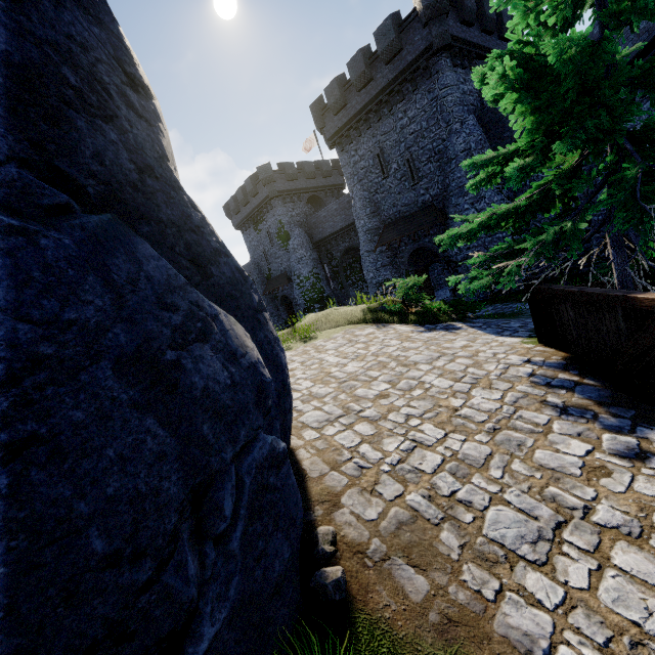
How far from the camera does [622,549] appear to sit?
104 inches

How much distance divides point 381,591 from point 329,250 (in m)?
34.5

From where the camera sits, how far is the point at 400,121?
21.2 m

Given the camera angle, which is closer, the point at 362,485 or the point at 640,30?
the point at 362,485

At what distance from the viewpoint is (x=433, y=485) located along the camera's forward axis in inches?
139

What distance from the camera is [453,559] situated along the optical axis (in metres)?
2.80

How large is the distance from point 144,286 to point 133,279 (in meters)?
0.06

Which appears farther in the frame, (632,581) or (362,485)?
(362,485)

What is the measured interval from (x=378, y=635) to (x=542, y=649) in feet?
3.59

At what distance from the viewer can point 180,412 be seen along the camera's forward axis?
4.69 ft

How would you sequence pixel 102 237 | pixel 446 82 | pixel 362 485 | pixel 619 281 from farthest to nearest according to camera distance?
pixel 446 82
pixel 619 281
pixel 362 485
pixel 102 237

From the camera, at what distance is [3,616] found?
0.79 metres

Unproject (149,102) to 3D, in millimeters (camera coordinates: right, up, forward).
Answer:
(-1234, 1561, 2275)

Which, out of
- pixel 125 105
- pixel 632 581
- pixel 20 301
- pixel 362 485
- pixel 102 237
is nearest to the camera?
pixel 20 301

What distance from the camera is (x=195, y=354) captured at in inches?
67.7

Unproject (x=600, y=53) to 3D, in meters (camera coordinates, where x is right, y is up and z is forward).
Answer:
(3.41, 3.42, 4.09)

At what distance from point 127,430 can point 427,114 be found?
23.9 m

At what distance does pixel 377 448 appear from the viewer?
419 cm

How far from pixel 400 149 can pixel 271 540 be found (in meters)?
24.4

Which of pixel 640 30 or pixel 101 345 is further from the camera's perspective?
pixel 640 30

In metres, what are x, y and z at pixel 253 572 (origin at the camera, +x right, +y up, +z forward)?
(-0.39, -1.27, 1.70)

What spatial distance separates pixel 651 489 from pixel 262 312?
404cm

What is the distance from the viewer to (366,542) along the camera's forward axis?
3.00 m
